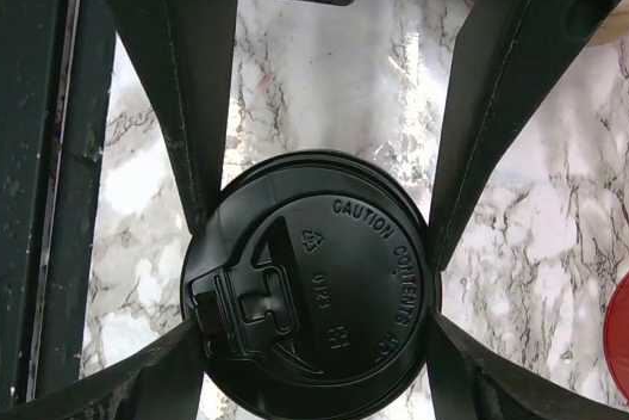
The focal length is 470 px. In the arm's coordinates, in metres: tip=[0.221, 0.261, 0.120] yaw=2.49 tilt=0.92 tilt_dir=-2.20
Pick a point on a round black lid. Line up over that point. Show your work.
Round black lid: at (311, 289)
Going straight down, the gripper lands at: (315, 329)
Error right in the picture ≈ -0.001 m
Error up in the picture ≈ 0.013 m
Picture right, in the arm's axes = (cos(yaw), sin(yaw)) = (cos(2.49), sin(2.49)) = (-0.795, 0.606)
Picture up, in the arm's axes = (-sin(yaw), cos(yaw)) = (-0.606, -0.795)
Move = error right × picture right + error up × picture up = -0.001 × (-0.795, 0.606) + 0.013 × (-0.606, -0.795) = (-0.007, -0.011) m
New position = tip + move = (0.221, 0.261) + (-0.007, -0.011) = (0.214, 0.250) m
Length of the move = √((-0.007)² + (-0.011)²) = 0.013 m
Lined up to begin with (within 0.02 m)? 0.013 < 0.02, so yes
